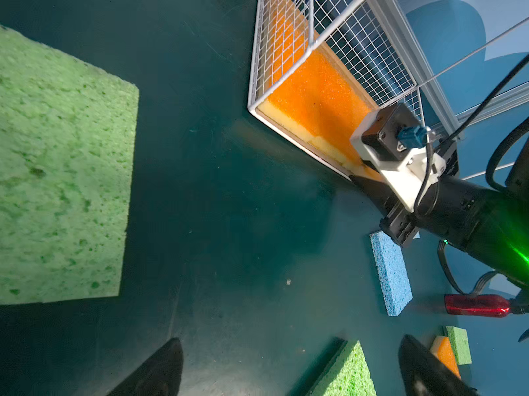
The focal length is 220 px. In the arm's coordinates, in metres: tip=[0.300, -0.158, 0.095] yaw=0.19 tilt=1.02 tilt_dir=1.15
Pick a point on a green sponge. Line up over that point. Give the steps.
Green sponge: at (58, 110)
Spot straight below the gripper: (204, 325)
Error right in the picture ≈ -0.092 m
Error up in the picture ≈ 0.099 m
Picture right, in the arm's axes = (cos(yaw), sin(yaw)) = (cos(0.19), sin(0.19)) = (0.982, 0.189)
Picture up, in the arm's axes = (-sin(yaw), cos(yaw)) = (-0.189, 0.982)
Move = error right * picture right + error up * picture up = -0.092 * (0.982, 0.189) + 0.099 * (-0.189, 0.982) = (-0.109, 0.080) m
New position = tip + move = (0.300, -0.158) + (-0.109, 0.080) = (0.191, -0.078) m
Distance to move = sqrt((-0.109)^2 + 0.080^2) = 0.135 m
Lined up before the move (within 0.02 m)? 0.135 >= 0.02, so no
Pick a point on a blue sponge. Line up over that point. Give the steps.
Blue sponge: at (388, 257)
Spot straight below the gripper: (204, 325)
Error right in the picture ≈ 0.273 m
Error up in the picture ≈ 0.066 m
Picture right, in the arm's axes = (cos(yaw), sin(yaw)) = (cos(0.19), sin(0.19)) = (0.982, 0.189)
Picture up, in the arm's axes = (-sin(yaw), cos(yaw)) = (-0.189, 0.982)
Move = error right * picture right + error up * picture up = 0.273 * (0.982, 0.189) + 0.066 * (-0.189, 0.982) = (0.256, 0.116) m
New position = tip + move = (0.300, -0.158) + (0.256, 0.116) = (0.556, -0.042) m
Distance to move = sqrt(0.256^2 + 0.116^2) = 0.281 m
Lined up before the move (within 0.02 m)? 0.281 >= 0.02, so no
